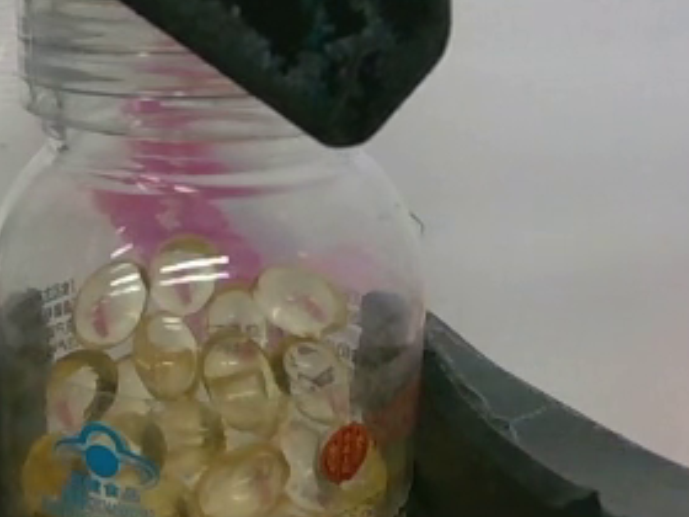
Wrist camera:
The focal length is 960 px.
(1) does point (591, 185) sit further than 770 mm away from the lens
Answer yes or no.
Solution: No
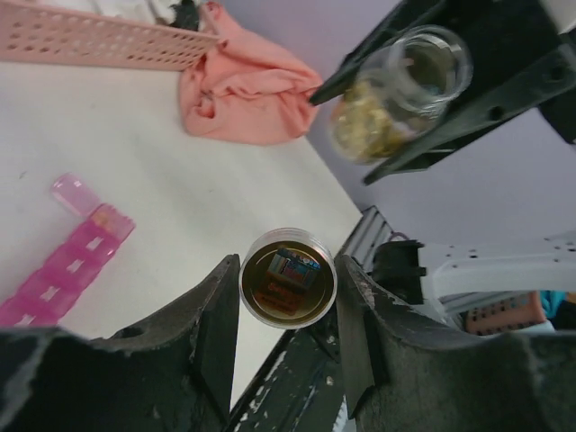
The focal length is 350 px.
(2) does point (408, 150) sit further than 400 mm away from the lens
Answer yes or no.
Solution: No
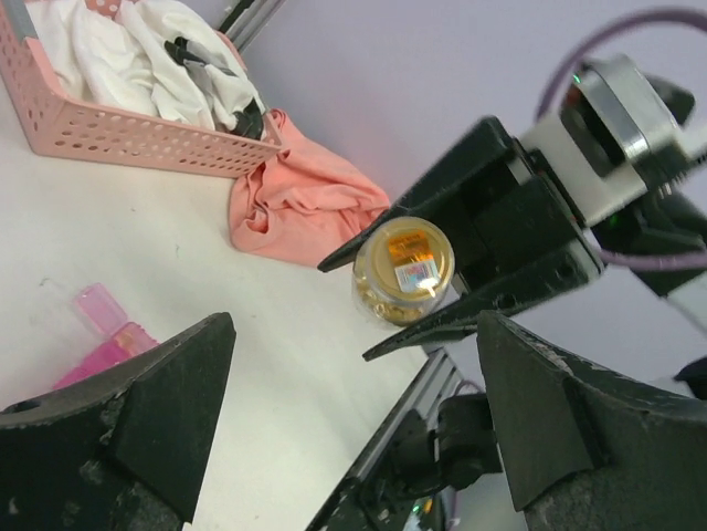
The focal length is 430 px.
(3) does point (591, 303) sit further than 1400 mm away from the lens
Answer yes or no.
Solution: No
